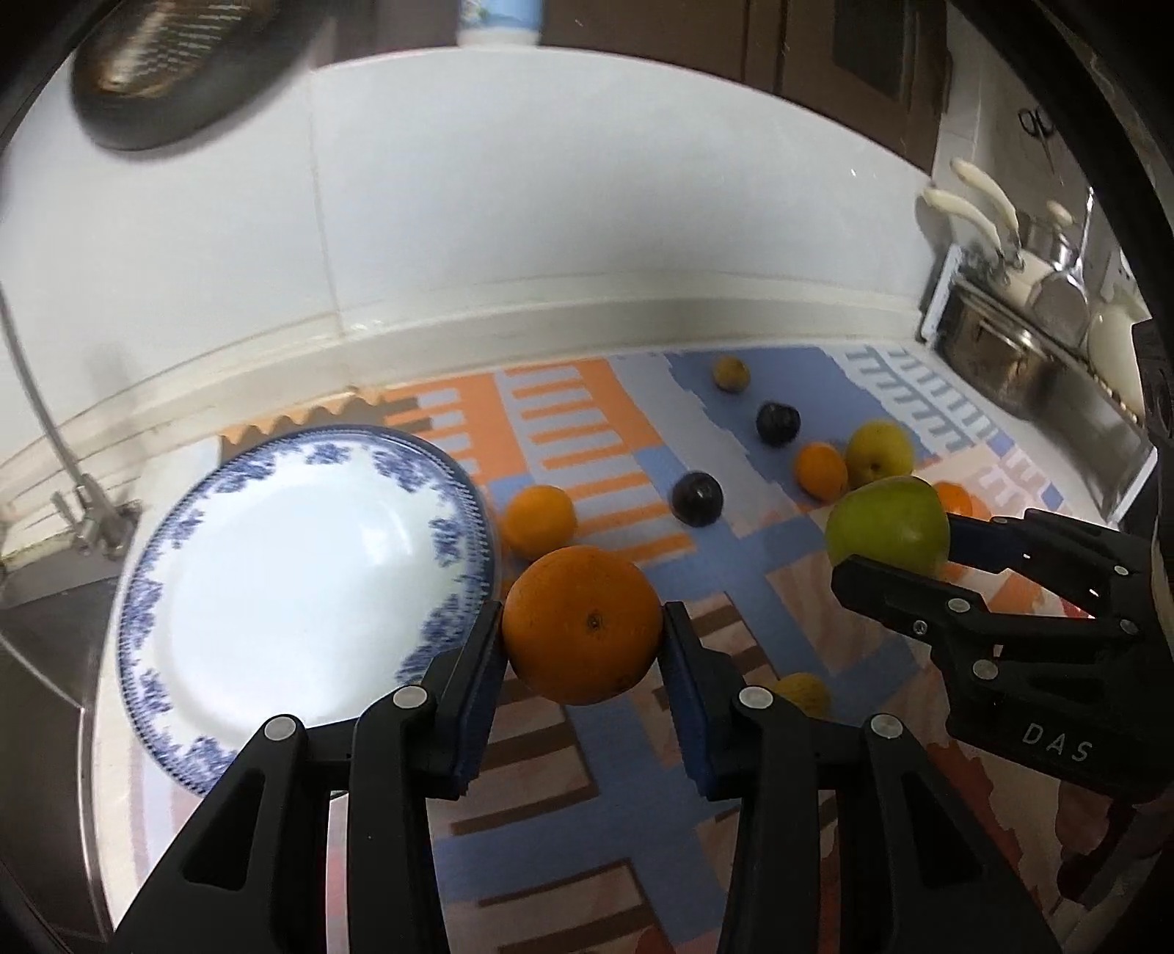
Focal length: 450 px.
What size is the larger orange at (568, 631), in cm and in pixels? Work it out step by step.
Real size: about 3.8 cm
Opposite edges: (510, 661), (653, 589)
Apparent size = sqrt((653 - 510)^2 + (661 - 589)^2) = 160 px
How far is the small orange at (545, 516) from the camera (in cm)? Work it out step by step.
Real size: about 3.4 cm
Opposite edges: (502, 536), (572, 504)
Apparent size = sqrt((572 - 502)^2 + (536 - 504)^2) = 77 px
Distance = focal length * real size / apparent size = 450 * 3.4 / 77 = 19.9 cm
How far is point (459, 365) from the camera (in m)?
0.323
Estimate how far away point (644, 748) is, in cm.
14.7
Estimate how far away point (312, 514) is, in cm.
21.1
